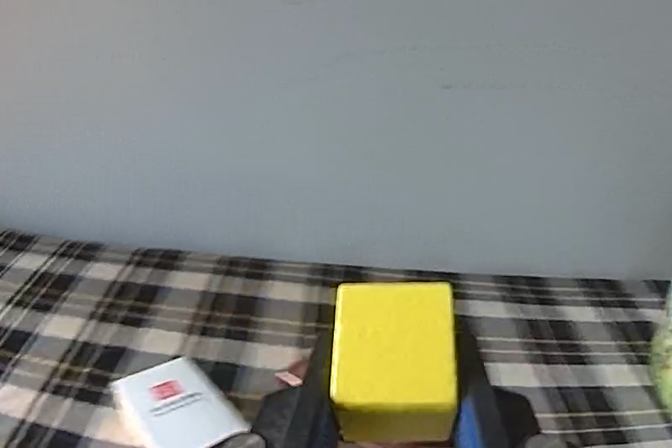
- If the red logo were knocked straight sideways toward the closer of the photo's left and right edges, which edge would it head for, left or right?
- Left
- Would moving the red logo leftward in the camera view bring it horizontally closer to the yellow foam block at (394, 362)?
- No
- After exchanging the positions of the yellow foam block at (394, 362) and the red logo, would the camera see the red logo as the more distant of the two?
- No
